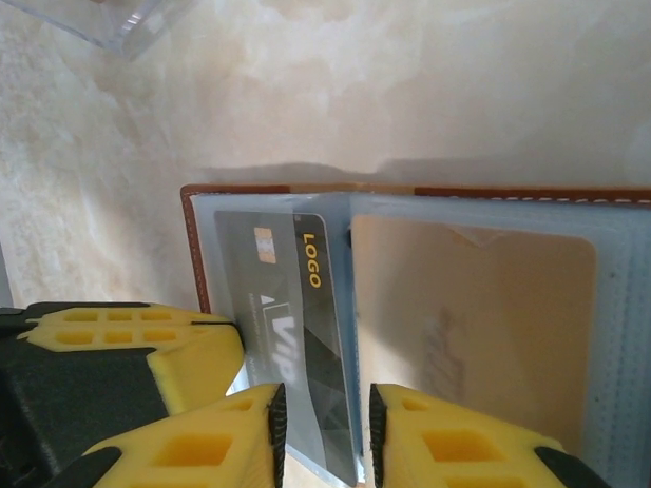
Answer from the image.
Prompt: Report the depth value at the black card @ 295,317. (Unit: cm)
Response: 12.3

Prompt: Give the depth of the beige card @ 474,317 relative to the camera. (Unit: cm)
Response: 8.6

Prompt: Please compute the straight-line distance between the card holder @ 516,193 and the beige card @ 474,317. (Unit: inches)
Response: 1.1

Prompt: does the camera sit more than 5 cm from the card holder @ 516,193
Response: Yes

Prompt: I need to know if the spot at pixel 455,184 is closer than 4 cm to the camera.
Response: No

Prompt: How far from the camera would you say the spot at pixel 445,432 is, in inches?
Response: 2.8

